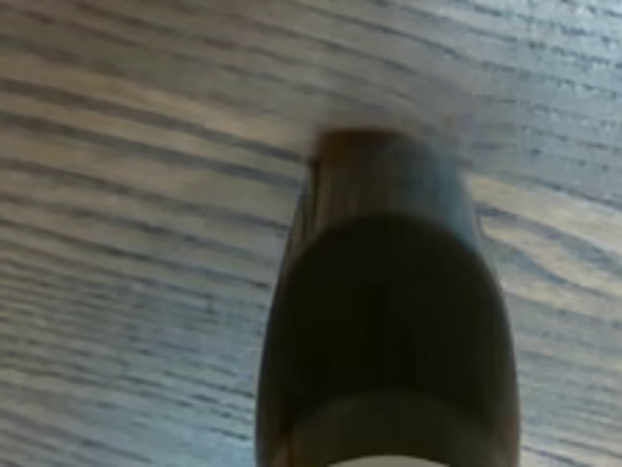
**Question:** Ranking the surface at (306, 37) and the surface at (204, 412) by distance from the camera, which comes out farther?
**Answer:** The surface at (204, 412).

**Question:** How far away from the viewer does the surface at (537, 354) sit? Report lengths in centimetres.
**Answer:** 18.0 centimetres.

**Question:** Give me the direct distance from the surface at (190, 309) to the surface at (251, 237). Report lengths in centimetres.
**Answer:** 2.0 centimetres.

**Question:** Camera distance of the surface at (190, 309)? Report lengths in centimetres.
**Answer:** 18.3 centimetres.

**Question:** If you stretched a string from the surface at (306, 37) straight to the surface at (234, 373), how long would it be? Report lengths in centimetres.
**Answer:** 7.0 centimetres.

